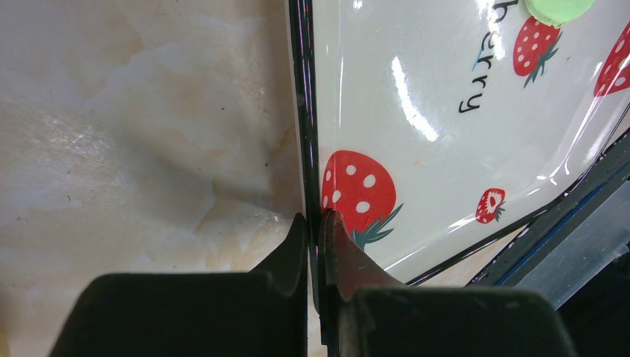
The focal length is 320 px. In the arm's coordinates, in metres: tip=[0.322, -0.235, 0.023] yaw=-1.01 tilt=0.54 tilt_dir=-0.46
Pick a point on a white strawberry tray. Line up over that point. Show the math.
White strawberry tray: pixel (473, 97)
Going straight down, the gripper lands at: (312, 209)
Gap right in the picture: about 0.090 m
Gap up in the picture: about 0.042 m
Picture right, in the arm's axes = (cos(yaw), sin(yaw)) = (cos(-1.01), sin(-1.01)) = (0.532, -0.847)
Picture up, in the arm's axes = (-sin(yaw), cos(yaw)) = (0.847, 0.532)
Move = gap right * picture right + gap up * picture up = 0.090 * (0.532, -0.847) + 0.042 * (0.847, 0.532) = (0.083, -0.054) m
Goal = tip + move = (0.322, -0.235) + (0.083, -0.054) = (0.405, -0.289) m
Length of the move = sqrt(0.083^2 + (-0.054)^2) = 0.099 m
Lined up before moving (within 0.02 m)? 0.099 >= 0.02, so no
